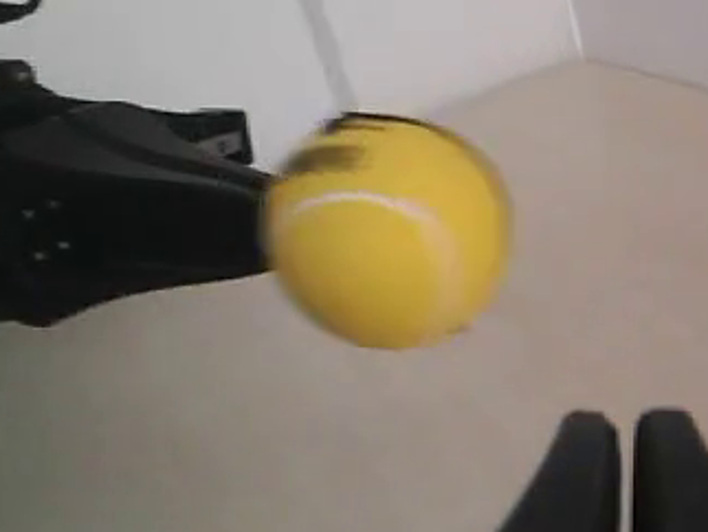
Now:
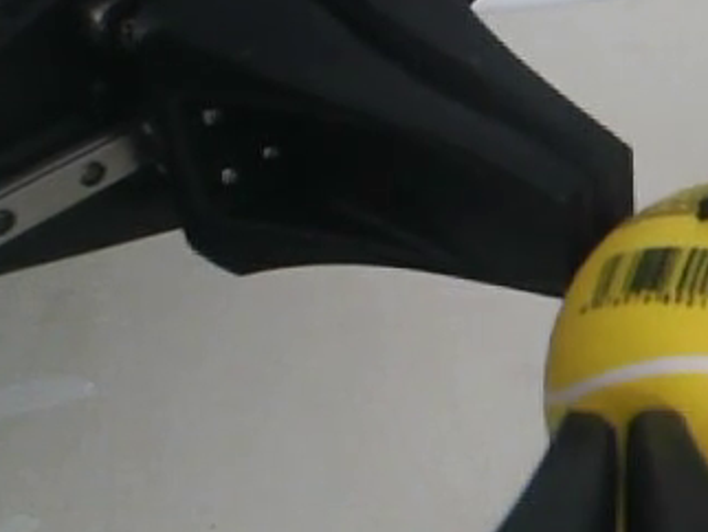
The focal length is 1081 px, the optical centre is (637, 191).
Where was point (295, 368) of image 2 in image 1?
[157, 521]
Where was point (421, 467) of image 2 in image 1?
out of view
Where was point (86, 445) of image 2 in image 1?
out of view
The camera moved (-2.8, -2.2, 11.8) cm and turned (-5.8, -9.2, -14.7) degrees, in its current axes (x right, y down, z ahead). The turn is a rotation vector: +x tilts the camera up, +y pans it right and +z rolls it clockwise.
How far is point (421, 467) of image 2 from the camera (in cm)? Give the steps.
Same point in image 1: out of view, so can't triangulate
Depth ≈ 38.6 cm
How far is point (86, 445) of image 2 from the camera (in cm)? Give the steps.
Same point in image 1: out of view, so can't triangulate
Depth ≈ 39.9 cm
